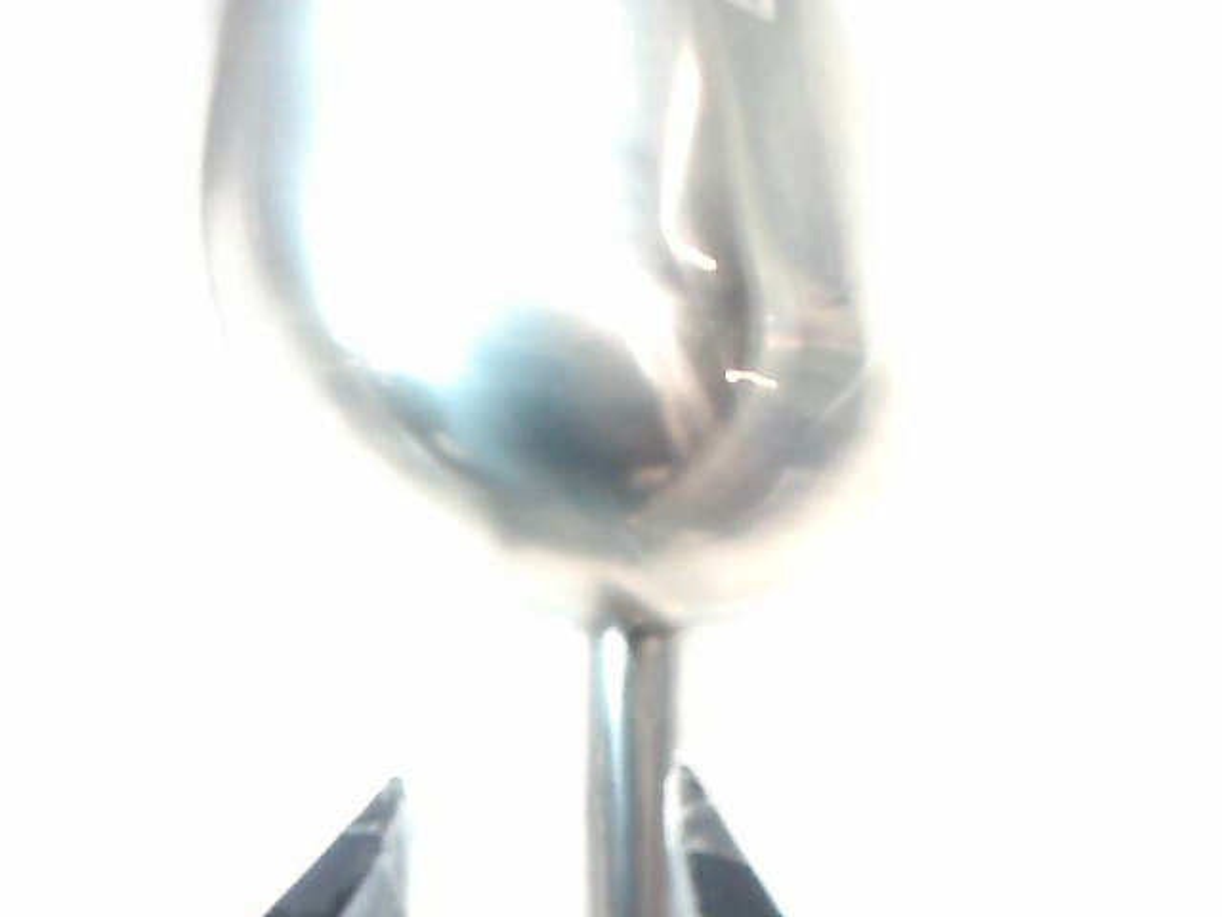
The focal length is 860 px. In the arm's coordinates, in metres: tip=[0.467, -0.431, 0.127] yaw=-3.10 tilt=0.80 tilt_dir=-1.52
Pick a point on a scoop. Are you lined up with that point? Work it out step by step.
Scoop: at (537, 237)
Spot straight below the gripper: (581, 771)
Gap right in the picture ≈ -0.014 m
Gap up in the picture ≈ 0.114 m
Picture right, in the arm's axes = (cos(yaw), sin(yaw)) = (cos(-3.10), sin(-3.10)) = (-0.999, -0.042)
Picture up, in the arm's axes = (-sin(yaw), cos(yaw)) = (0.042, -0.999)
Move = gap right × picture right + gap up × picture up = -0.014 × (-0.999, -0.042) + 0.114 × (0.042, -0.999) = (0.019, -0.113) m
Goal = tip + move = (0.467, -0.431) + (0.019, -0.113) = (0.486, -0.544) m
Length of the move = √(0.019² + (-0.113)²) = 0.115 m
Lined up (within 0.02 m)? 0.115 ≥ 0.02, so no
